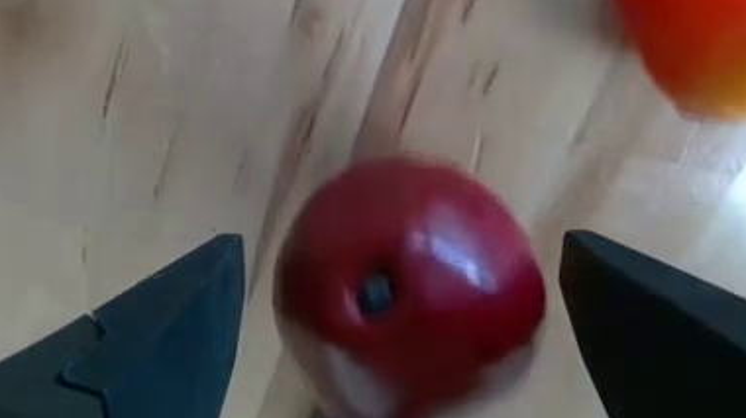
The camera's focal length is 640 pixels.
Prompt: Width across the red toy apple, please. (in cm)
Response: 4.1 cm

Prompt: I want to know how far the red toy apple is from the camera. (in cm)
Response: 9.3 cm

